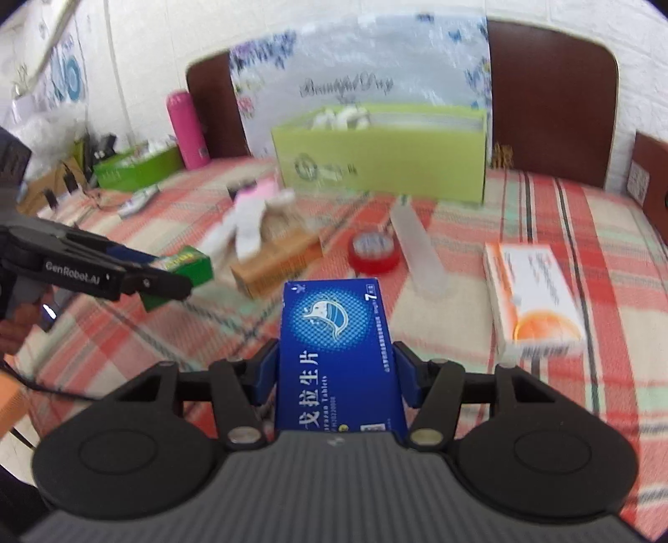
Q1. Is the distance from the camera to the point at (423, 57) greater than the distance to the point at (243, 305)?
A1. Yep.

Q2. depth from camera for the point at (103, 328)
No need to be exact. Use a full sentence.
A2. From where the picture was taken, the point at (103, 328) is about 253 millimetres away.

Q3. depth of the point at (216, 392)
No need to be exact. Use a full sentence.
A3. From where the picture was taken, the point at (216, 392) is about 73 millimetres away.

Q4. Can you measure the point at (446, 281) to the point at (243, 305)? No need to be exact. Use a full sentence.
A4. Measured in 3D, the distance from the point at (446, 281) to the point at (243, 305) is 174 millimetres.

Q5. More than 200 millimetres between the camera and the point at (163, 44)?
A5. Yep.

